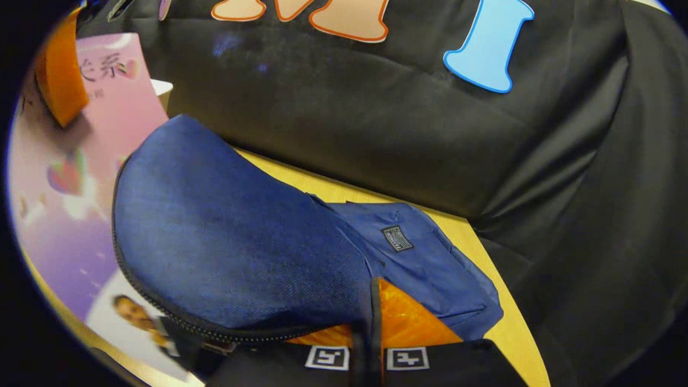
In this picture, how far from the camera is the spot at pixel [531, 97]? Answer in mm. ~362 mm
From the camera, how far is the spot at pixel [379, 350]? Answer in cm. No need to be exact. ~8 cm
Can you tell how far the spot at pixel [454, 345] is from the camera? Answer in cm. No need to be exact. ~7 cm
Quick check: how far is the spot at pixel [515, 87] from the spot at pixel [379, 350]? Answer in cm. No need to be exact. ~54 cm
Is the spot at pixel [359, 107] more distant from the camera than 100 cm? no
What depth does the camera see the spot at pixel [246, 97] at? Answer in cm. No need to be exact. ~43 cm
